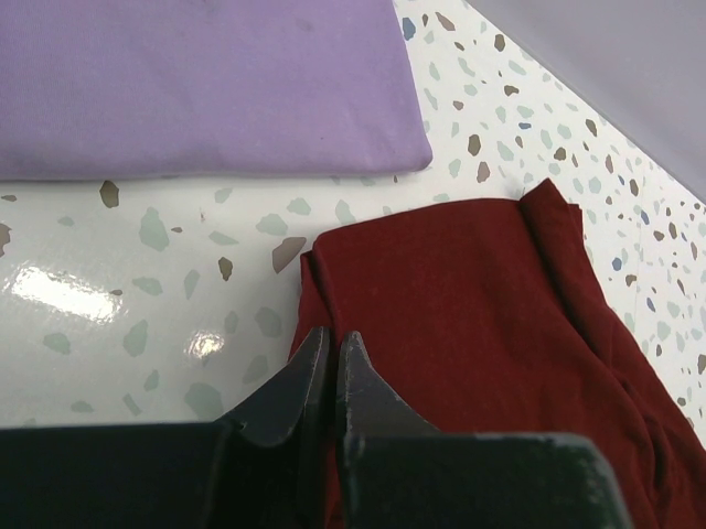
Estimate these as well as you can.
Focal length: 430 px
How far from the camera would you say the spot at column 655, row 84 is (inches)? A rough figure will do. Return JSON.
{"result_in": 17}

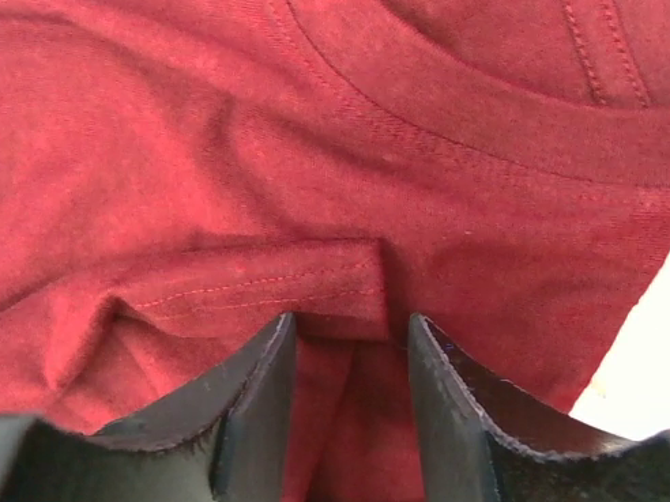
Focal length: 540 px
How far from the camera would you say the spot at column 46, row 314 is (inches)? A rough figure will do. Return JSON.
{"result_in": 6}

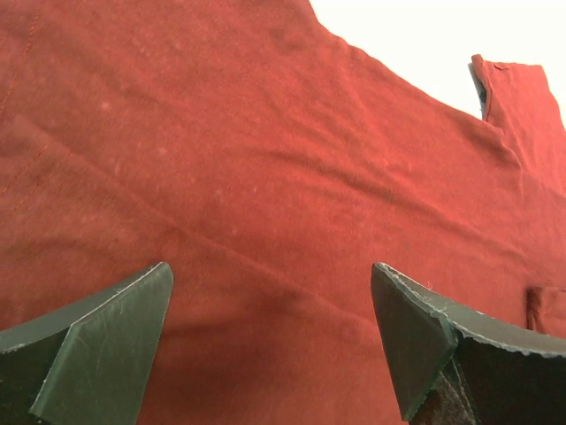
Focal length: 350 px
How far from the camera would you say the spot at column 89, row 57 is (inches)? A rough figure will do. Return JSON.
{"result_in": 6}

